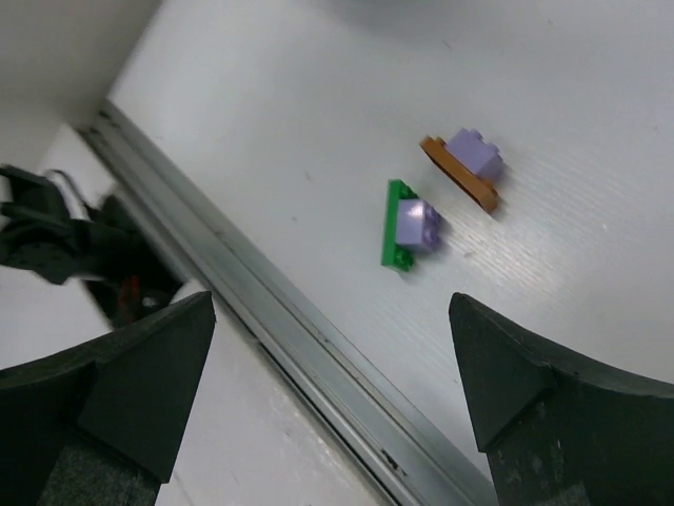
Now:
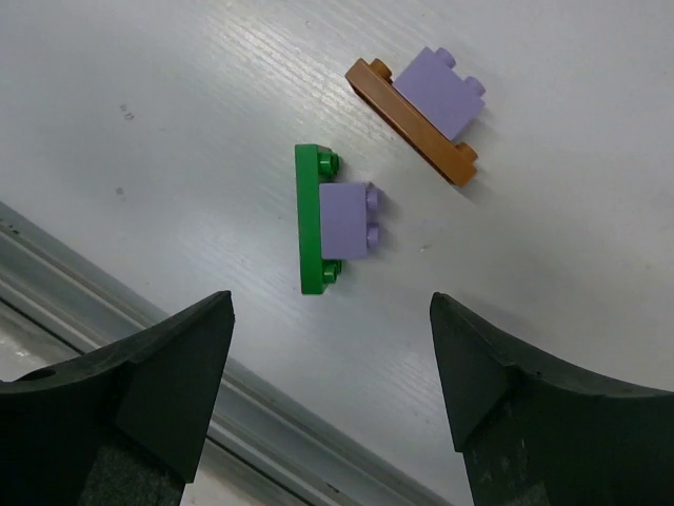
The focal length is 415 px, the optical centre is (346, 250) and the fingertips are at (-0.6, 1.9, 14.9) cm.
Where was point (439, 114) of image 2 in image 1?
[469, 161]
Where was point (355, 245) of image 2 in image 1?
[415, 236]
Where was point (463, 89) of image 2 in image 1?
[486, 149]
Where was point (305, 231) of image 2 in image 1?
[388, 227]
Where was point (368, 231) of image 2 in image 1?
[424, 229]
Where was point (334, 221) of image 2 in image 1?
[404, 220]
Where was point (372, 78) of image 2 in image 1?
[434, 145]
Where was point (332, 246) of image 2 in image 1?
[401, 235]
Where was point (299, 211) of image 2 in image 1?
[385, 215]
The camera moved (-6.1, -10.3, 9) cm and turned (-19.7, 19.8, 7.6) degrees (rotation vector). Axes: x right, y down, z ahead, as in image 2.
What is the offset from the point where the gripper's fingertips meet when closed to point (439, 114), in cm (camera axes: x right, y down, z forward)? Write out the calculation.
In image 1: (469, 161)
Lens distortion: small
Corrected for the turn = (469, 161) rotated by (19.7, -19.8, -7.6) degrees = (304, -9)
Parallax in x = 304 - 439 = -135 px
Pixels from centre = 304 - 346 = -42 px
Depth = (focal length * move right - pixels from centre * move ahead) / parallax = (415 * (-6.1) - (-42) * 9) / (-135) = (-2531.5 - (-378)) / (-135) = -2153.5 / (-135) = 16.0 cm
Right of the camera = (x - centre x) * depth / focal length = (439 - 346) * 16.0 / 415 = 3.6 cm
Down from the camera = (y - centre y) * depth / focal length = (114 - 250) * 16.0 / 415 = -5.2 cm
From the fingertips = (right, down, depth) - fingertips = (3.6, -5.2, 16.0) - (-0.6, 1.9, 14.9) = (4.2, -7.1, 1.1) cm
Would closing now pinch that exact spot? no
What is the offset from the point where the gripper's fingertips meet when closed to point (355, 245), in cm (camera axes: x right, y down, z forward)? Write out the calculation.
In image 1: (415, 236)
Lens distortion: small
Corrected for the turn = (415, 236) rotated by (19.7, -19.8, -7.6) degrees = (256, 84)
Parallax in y = 84 - 245 = -161 px
Pixels from centre = 84 - 250 = -166 px
Depth = (focal length * move down - pixels from centre * move ahead) / parallax = (415 * (-10.3) - (-166) * 9) / (-161) = (-4274.5 - (-1494)) / (-161) = -2780.5 / (-161) = 17.3 cm
Right of the camera = (x - centre x) * depth / focal length = (355 - 346) * 17.3 / 415 = 0.4 cm
Down from the camera = (y - centre y) * depth / focal length = (245 - 250) * 17.3 / 415 = -0.2 cm
From the fingertips = (right, down, depth) - fingertips = (0.4, -0.2, 17.3) - (-0.6, 1.9, 14.9) = (1.0, -2.1, 2.4) cm
Would closing now pinch that exact spot? no
